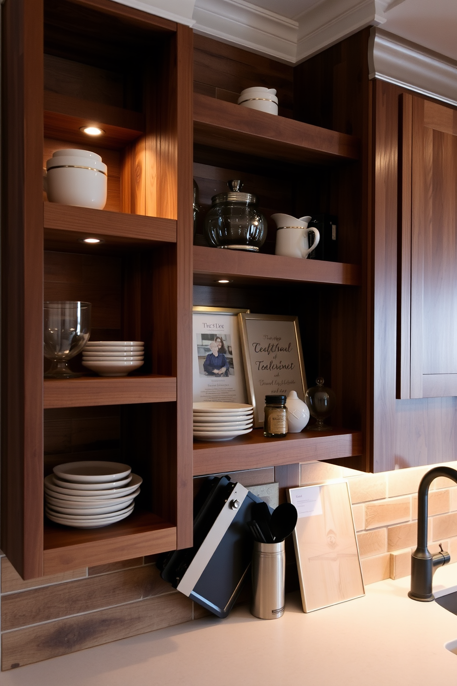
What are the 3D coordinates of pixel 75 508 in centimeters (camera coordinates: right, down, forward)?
(-32, 34, 118)

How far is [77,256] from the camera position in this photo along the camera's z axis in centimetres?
142

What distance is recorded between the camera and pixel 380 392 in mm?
1531

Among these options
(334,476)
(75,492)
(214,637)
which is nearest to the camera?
(75,492)

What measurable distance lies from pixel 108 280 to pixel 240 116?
53 centimetres

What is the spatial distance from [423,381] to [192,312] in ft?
2.36

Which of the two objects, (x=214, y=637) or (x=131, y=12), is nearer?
(x=131, y=12)

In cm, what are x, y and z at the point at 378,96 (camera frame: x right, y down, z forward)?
(40, -66, 151)

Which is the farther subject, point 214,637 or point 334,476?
point 334,476

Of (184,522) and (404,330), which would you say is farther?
(404,330)

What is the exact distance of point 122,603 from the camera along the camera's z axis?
1446mm

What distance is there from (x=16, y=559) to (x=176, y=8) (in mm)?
1194

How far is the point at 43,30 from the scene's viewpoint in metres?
1.11

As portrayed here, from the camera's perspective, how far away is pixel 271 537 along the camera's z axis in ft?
5.06

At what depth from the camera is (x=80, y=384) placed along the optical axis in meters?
1.11

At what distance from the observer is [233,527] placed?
1.55m

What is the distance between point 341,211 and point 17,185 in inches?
35.9

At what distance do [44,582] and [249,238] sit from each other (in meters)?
0.98

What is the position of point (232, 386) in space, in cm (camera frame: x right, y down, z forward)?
(1, 12, 162)

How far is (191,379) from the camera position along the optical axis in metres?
1.24

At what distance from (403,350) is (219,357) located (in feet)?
1.68

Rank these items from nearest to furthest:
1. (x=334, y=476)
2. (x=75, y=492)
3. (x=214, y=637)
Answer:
(x=75, y=492), (x=214, y=637), (x=334, y=476)

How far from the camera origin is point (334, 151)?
1520 millimetres
